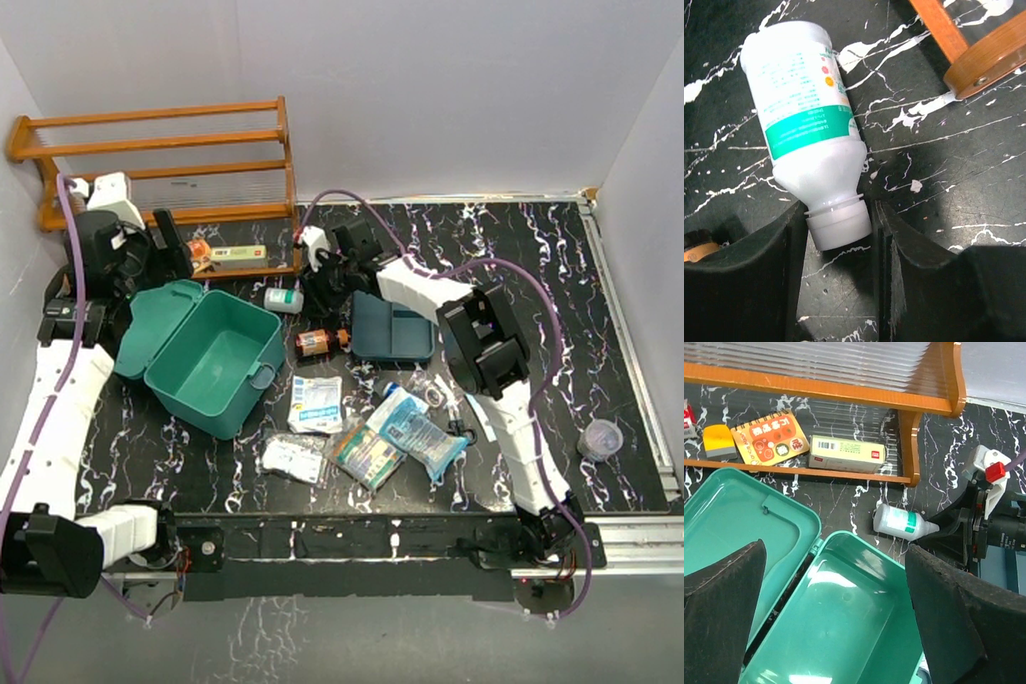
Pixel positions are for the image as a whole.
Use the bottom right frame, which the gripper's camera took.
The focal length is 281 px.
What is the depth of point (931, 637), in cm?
10.8
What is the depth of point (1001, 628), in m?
0.062
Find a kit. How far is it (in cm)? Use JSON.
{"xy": [899, 520], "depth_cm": 42.4}
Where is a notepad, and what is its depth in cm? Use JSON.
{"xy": [769, 438], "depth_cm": 44.8}
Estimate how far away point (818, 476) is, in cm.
46.4
